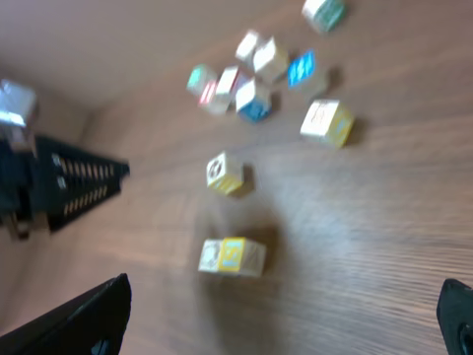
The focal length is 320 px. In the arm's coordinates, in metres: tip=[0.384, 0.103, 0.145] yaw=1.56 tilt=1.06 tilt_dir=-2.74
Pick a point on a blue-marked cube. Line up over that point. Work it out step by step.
Blue-marked cube: pixel (253, 93)
Spot straight below the gripper: (423, 324)
Offset right in the picture ≈ -0.135 m
Offset up in the picture ≈ 0.249 m
Picture right, in the arm's axes = (cos(yaw), sin(yaw)) = (cos(1.56), sin(1.56)) = (0.011, 1.000)
Picture up, in the arm's axes = (-sin(yaw), cos(yaw)) = (-1.000, 0.011)
Move = offset right * picture right + offset up * picture up = -0.135 * (0.011, 1.000) + 0.249 * (-1.000, 0.011) = (-0.250, -0.132) m
Target = tip + move = (0.384, 0.103) + (-0.250, -0.132) = (0.134, -0.029) m
Length of the move = sqrt((-0.250)^2 + (-0.132)^2) = 0.283 m
Lined up to begin with (within 0.02 m)? 0.283 >= 0.02, so no
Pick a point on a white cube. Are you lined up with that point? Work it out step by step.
White cube: pixel (271, 59)
Spot straight below the gripper: (423, 324)
Offset right in the picture ≈ -0.111 m
Offset up in the picture ≈ 0.289 m
Picture right, in the arm's axes = (cos(yaw), sin(yaw)) = (cos(1.56), sin(1.56)) = (0.011, 1.000)
Picture up, in the arm's axes = (-sin(yaw), cos(yaw)) = (-1.000, 0.011)
Move = offset right * picture right + offset up * picture up = -0.111 * (0.011, 1.000) + 0.289 * (-1.000, 0.011) = (-0.290, -0.108) m
Target = tip + move = (0.384, 0.103) + (-0.290, -0.108) = (0.094, -0.005) m
Length of the move = sqrt((-0.290)^2 + (-0.108)^2) = 0.309 m
Lined up (within 0.02 m)? 0.309 >= 0.02, so no
